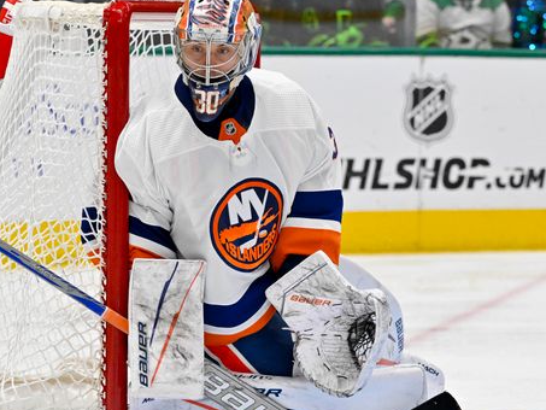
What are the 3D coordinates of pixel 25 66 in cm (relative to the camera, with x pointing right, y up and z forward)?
(-49, 27, 695)

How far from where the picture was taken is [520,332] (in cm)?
1064

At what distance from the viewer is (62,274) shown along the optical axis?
7089 mm

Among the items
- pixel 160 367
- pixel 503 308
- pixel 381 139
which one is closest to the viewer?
pixel 160 367

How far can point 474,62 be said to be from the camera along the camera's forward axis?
14787 millimetres

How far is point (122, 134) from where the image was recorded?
6495 millimetres

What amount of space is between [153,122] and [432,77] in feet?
27.2

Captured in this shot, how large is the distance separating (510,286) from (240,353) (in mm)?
6103

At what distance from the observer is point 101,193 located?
6.62 m

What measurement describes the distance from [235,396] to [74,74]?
767 millimetres

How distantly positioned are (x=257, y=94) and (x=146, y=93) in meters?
0.71

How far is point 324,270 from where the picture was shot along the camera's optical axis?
6.43 metres

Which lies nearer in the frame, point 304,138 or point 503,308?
point 304,138

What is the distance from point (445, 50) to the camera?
48.0 ft

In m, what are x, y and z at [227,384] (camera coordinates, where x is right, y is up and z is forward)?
(-0.09, -0.33, 6.57)

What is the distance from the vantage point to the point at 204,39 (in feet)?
20.4

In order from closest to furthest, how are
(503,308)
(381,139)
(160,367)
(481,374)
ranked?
(160,367) < (481,374) < (503,308) < (381,139)

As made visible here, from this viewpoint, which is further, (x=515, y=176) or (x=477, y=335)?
(x=515, y=176)

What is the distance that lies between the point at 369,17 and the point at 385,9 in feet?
0.27

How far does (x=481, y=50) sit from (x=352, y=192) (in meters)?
0.85

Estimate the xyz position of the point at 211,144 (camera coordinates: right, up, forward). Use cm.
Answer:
(-11, 11, 640)

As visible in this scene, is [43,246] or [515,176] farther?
[515,176]

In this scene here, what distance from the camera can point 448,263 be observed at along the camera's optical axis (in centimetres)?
1409
